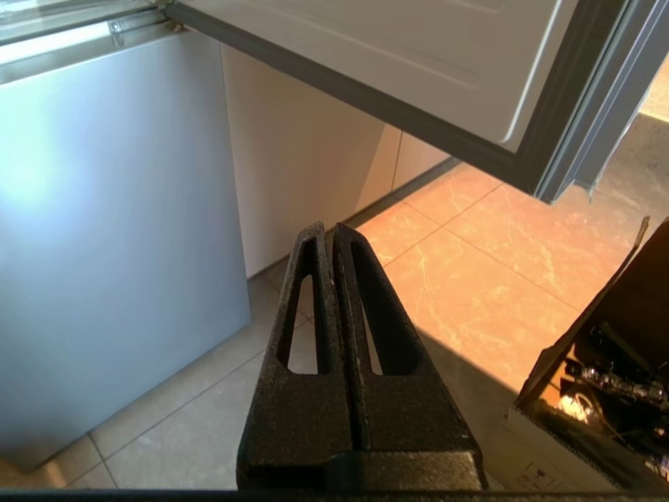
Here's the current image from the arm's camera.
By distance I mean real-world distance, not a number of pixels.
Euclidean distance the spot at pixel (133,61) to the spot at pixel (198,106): 13 centimeters
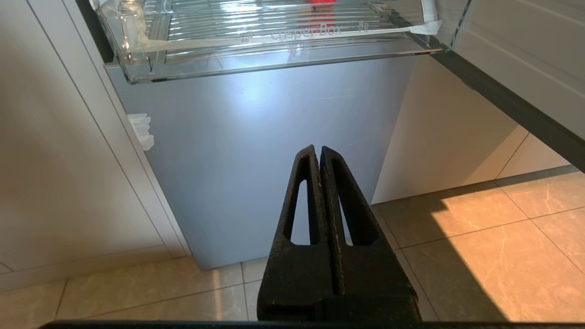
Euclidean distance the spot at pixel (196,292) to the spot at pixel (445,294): 85 centimeters
